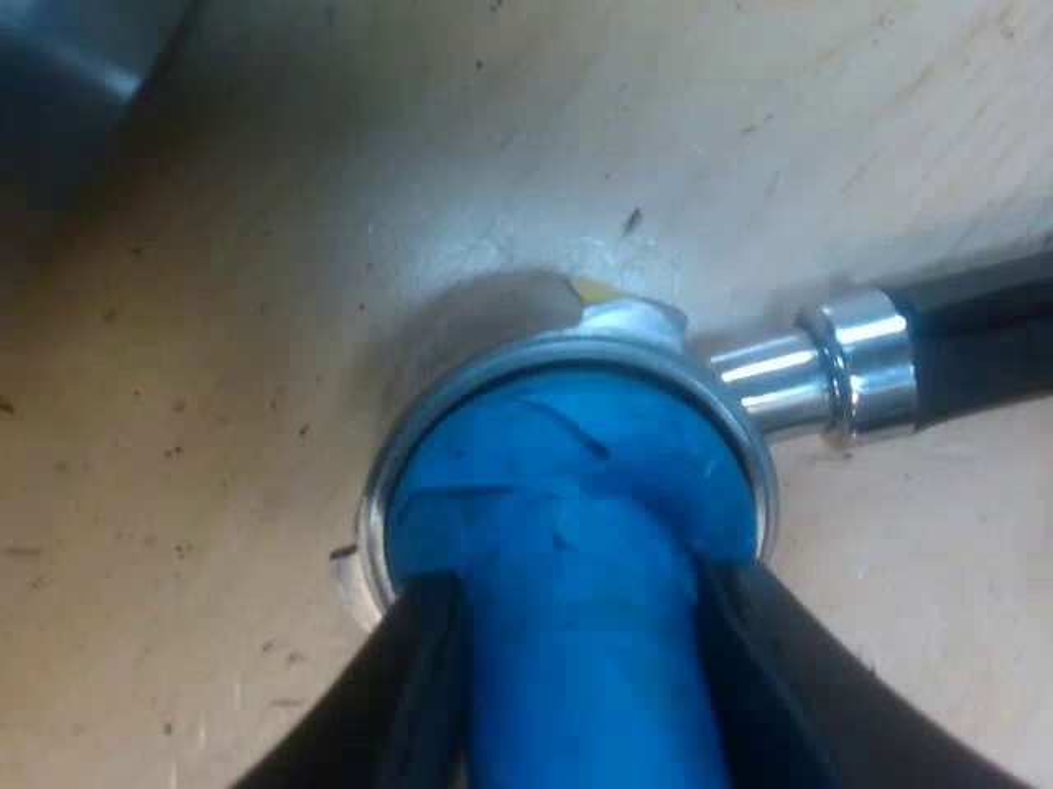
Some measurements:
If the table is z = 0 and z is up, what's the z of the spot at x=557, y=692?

9 centimetres

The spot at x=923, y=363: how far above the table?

2 centimetres

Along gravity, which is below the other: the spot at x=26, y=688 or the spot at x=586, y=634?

the spot at x=26, y=688

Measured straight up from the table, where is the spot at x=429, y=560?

6 centimetres

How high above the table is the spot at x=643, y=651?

8 centimetres

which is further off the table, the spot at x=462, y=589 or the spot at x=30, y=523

the spot at x=462, y=589

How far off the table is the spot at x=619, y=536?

7 centimetres

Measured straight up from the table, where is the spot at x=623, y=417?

5 centimetres

